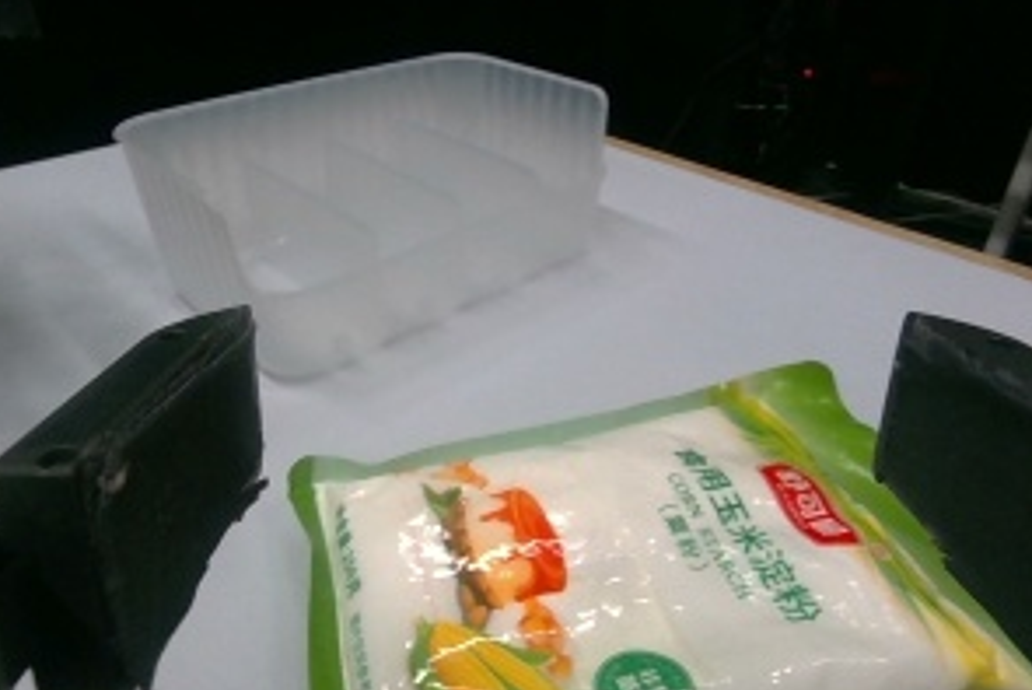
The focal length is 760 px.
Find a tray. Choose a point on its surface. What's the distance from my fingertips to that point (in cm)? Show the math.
Where the fingertips would meet: pixel (552, 359), depth ≈ 11.2 cm
Tray: pixel (365, 194), depth ≈ 42.4 cm
Forward = object depth - fingertip depth = 42.4 - 11.2 = 31.2 cm
Right of the fingertips ≈ -7.9 cm
Down from the fingertips ≈ -7.3 cm
Distance = √(forward² + right² + down²) = √(31.2² + (-7.9)² + (-7.3)²) = 33.0 cm
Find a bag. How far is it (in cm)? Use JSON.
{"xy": [627, 579], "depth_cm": 22.4}
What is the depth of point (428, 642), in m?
0.21
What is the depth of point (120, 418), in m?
0.07
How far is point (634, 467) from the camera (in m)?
0.26
